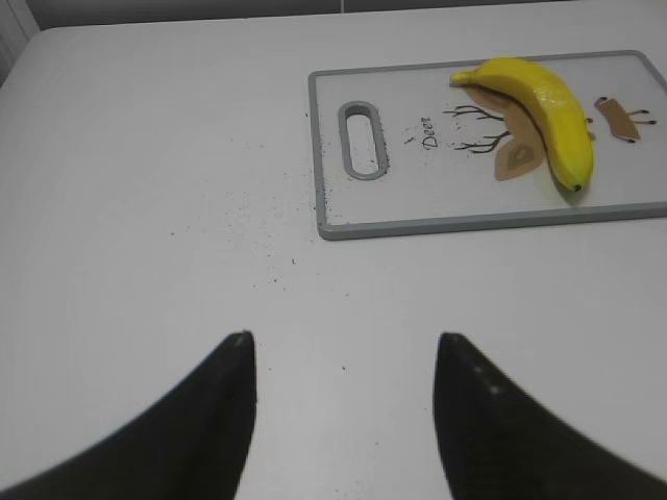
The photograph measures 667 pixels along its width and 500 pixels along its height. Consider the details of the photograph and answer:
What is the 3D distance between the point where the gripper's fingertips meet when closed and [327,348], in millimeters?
241

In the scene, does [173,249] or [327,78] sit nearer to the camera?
[173,249]

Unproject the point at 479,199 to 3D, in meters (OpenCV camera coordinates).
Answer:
(0.121, -0.030, 0.429)

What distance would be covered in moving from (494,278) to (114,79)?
463 millimetres

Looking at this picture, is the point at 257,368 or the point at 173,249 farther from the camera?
the point at 173,249

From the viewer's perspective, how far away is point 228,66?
58.0 centimetres

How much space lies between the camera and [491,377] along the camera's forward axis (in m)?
0.10

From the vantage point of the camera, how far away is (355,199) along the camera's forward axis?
43.8 centimetres

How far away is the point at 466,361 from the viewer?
0.10 m

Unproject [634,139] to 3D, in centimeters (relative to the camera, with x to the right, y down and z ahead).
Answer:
(26.6, -8.6, 46.0)

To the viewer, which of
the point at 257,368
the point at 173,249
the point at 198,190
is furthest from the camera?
the point at 198,190

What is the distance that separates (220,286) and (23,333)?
5.70 inches

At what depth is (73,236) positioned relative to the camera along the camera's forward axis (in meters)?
0.43

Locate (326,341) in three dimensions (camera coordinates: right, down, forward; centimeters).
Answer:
(-0.6, 7.5, 36.0)

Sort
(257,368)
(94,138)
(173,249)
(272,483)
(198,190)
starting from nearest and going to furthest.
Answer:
(272,483) < (257,368) < (173,249) < (198,190) < (94,138)

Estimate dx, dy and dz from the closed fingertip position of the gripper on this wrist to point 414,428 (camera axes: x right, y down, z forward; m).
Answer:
(0.047, 0.088, 0.200)

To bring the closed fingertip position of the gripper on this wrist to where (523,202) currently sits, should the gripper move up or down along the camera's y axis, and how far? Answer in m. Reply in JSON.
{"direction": "up", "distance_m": 0.059}

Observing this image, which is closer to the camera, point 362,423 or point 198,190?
point 362,423

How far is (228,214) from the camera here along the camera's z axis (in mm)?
441

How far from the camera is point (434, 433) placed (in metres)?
0.32

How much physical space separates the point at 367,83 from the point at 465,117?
0.11 meters

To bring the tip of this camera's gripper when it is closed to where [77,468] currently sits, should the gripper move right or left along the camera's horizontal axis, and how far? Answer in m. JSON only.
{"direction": "left", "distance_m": 0.035}

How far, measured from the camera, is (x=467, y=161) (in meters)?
0.46

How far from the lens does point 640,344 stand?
0.34 m

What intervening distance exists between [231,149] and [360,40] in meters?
0.22

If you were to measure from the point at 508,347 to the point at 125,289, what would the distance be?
11.28 inches
